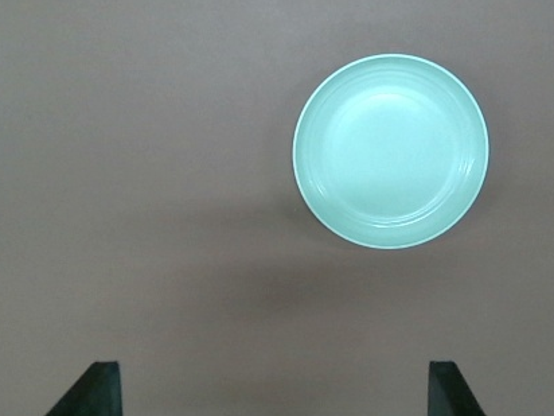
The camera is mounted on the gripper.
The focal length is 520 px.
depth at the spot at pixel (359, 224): 54.6 cm.
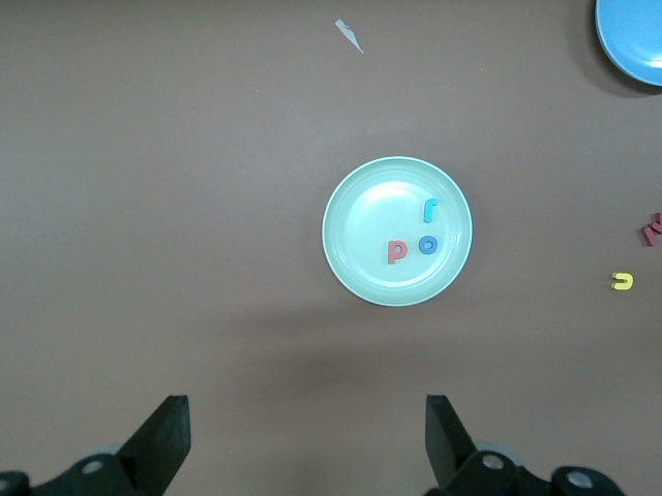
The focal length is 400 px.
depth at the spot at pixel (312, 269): 55.9 cm.
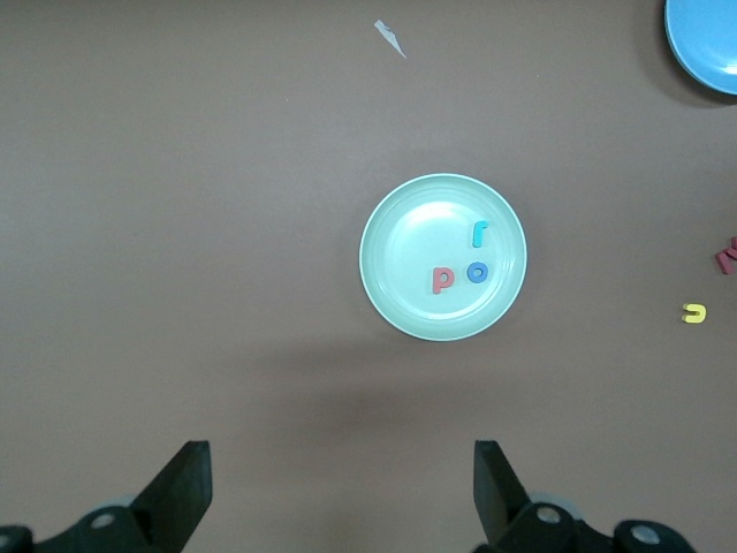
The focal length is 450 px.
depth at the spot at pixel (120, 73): 53.7 cm.
